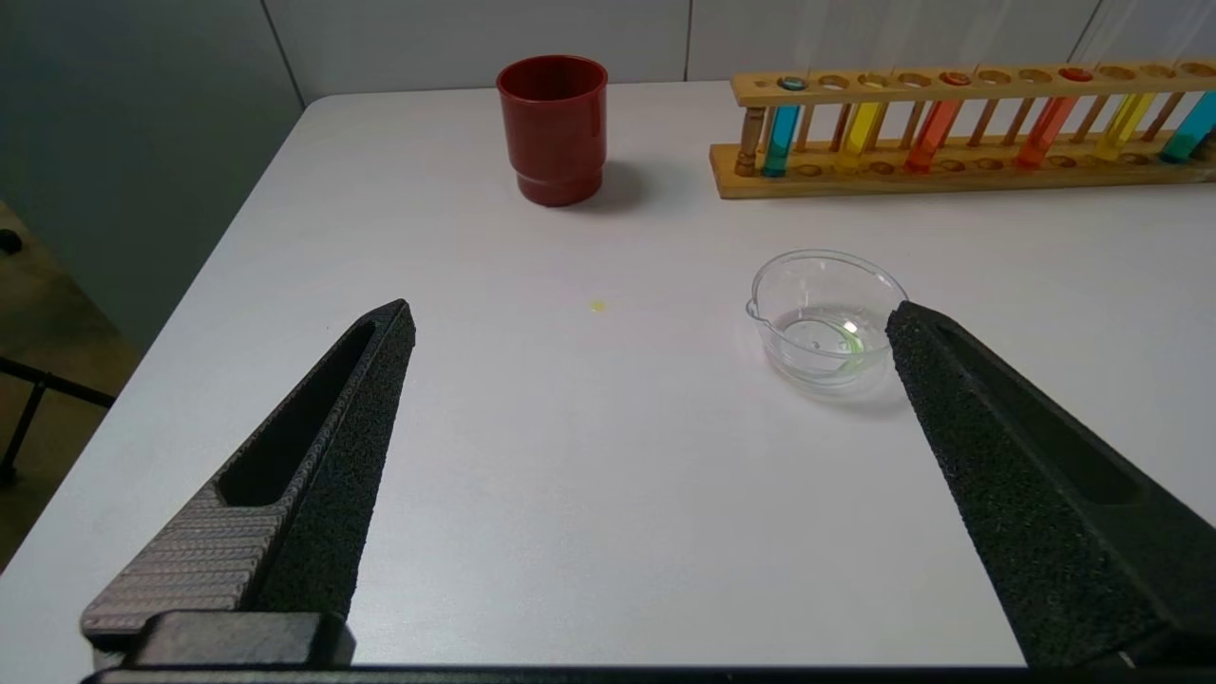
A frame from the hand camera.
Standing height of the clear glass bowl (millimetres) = 25
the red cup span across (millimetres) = 73
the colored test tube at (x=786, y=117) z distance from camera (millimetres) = 450
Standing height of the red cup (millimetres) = 86
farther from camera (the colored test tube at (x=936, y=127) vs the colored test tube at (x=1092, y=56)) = colored test tube at (x=1092, y=56)
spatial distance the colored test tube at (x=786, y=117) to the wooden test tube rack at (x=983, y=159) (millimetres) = 183
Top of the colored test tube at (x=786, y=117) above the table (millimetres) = 66
